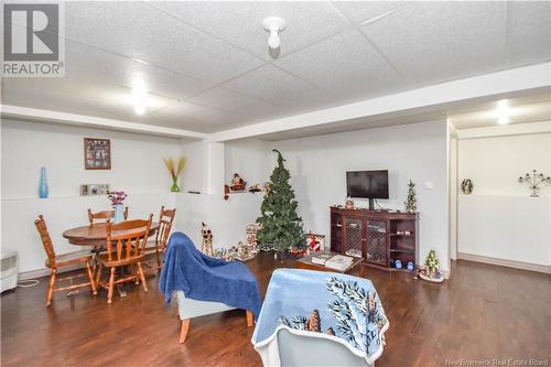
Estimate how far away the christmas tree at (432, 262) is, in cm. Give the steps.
Edges: (431, 249), (431, 272)
Actual span: about 33.0 cm
Span in pixels = 272 - 249 = 23 px
Focal length: about 250 px
Depth = focal length * actual span / span in pixels = 250 * 33.0 / 23 = 358.7 cm
